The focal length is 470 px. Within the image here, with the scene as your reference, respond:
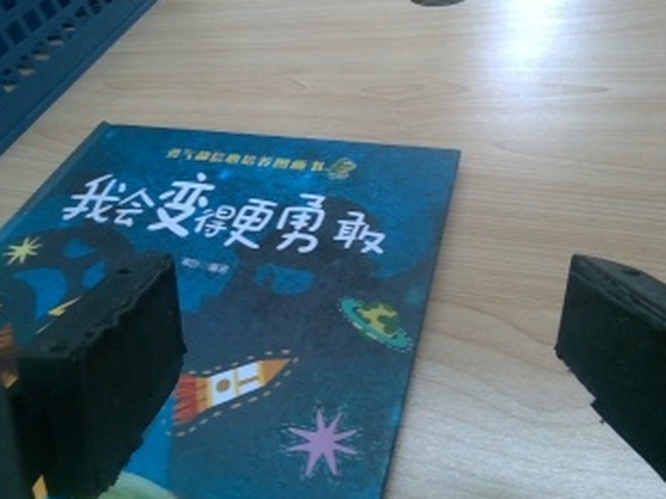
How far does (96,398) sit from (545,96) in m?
0.267

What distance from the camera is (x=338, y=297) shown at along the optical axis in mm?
182

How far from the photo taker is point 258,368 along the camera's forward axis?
167 mm

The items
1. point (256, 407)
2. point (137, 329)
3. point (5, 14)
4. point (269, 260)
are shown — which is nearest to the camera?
point (137, 329)

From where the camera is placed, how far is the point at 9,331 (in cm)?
19.4

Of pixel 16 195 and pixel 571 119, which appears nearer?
pixel 571 119

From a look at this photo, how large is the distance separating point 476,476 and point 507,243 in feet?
0.313

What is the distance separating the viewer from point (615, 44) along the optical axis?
0.925 ft

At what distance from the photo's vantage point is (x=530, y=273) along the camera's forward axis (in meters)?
0.188

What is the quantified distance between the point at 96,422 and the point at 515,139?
0.754ft

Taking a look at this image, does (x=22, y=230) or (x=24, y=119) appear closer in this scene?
(x=22, y=230)

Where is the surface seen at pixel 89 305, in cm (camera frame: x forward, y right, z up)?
(7.4, -3.8, -0.9)

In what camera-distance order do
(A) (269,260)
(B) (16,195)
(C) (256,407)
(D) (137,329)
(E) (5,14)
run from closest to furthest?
(D) (137,329) → (C) (256,407) → (A) (269,260) → (B) (16,195) → (E) (5,14)

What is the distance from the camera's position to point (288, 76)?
310 mm

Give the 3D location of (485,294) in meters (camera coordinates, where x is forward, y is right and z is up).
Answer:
(0.184, 0.060, -0.018)

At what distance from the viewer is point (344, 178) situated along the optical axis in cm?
22.5

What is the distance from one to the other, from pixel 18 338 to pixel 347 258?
140 millimetres

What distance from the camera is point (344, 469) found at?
14.1 cm

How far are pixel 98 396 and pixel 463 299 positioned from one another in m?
0.146

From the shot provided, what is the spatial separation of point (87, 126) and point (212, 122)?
0.090 m

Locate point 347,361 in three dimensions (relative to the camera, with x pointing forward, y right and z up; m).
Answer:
(0.164, 0.005, -0.039)

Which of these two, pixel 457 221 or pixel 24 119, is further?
pixel 24 119

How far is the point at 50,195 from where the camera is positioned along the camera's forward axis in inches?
9.89
